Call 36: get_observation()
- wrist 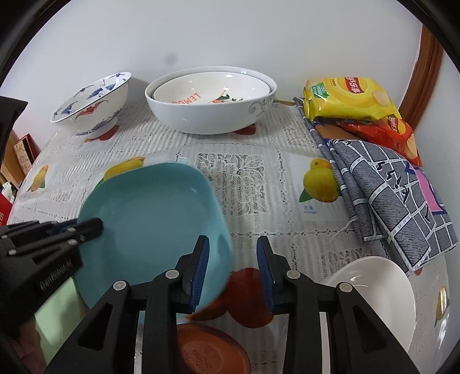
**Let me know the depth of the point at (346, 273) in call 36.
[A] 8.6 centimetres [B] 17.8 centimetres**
A

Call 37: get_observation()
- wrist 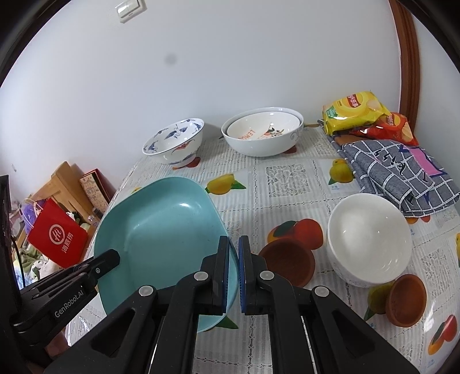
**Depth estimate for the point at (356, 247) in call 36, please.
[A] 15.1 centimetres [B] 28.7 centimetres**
A

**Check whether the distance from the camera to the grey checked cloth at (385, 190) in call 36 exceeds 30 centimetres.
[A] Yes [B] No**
B

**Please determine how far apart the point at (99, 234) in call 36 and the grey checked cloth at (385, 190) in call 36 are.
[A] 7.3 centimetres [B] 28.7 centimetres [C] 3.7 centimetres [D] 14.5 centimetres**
B

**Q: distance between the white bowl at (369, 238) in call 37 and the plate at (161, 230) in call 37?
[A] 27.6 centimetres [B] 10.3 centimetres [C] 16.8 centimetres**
A

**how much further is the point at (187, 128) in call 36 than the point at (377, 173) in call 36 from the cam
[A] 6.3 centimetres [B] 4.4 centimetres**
A

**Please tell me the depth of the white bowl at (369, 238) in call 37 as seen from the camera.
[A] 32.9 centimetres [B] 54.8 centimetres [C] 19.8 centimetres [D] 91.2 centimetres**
C

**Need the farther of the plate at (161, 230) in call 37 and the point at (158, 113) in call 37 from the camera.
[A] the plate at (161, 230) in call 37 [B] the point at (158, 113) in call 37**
B

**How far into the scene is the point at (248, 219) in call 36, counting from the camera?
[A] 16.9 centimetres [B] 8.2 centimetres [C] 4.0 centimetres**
A

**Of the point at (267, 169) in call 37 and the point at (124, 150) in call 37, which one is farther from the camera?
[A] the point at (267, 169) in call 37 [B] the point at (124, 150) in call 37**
B

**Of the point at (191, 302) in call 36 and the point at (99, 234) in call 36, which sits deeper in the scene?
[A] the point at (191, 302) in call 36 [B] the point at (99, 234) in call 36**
B

